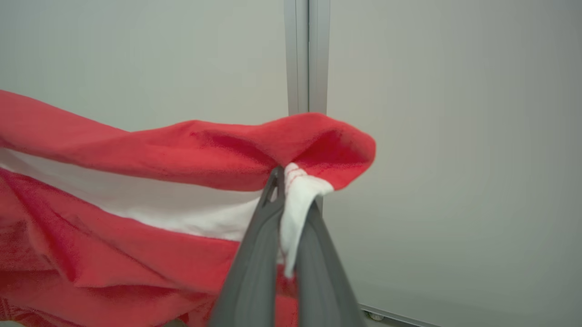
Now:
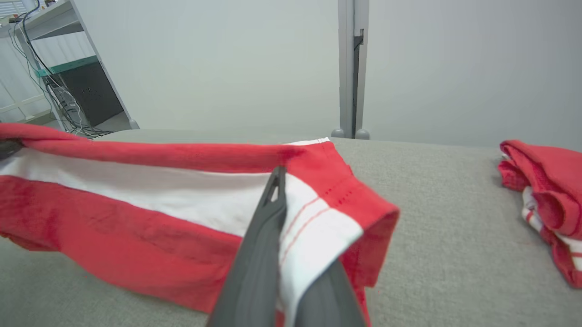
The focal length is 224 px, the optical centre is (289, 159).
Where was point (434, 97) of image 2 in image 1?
[396, 222]
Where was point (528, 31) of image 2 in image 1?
[505, 165]
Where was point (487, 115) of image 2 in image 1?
[458, 248]
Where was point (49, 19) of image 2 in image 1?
out of view
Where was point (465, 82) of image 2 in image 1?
[432, 211]
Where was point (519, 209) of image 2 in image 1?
out of view
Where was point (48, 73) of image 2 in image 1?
out of view
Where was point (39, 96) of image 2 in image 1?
out of view
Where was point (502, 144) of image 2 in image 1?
out of view
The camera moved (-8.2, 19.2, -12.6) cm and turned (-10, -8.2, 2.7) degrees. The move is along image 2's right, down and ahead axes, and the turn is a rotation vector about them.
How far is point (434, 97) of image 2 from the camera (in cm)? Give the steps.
Same point in image 1: (396, 222)
Lens distortion: small
With the camera's turn undone = (396, 222) rotated by (10, 8.2, -2.7) degrees = (436, 179)
Shift in y = 179 - 97 = 82 px
Pixels from centre = 179 - 159 = 20 px
Depth = (focal length × move down - pixels from centre × move ahead) / shift = (224 × 19.2 - 20 × (-12.6)) / 82 = (4300.8 - (-252)) / 82 = 4552.8 / 82 = 55.5 cm
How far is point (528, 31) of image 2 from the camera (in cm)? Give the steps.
Same point in image 1: (505, 165)
Lens distortion: too large to triangulate
Depth by eye ≈ 42.0 cm
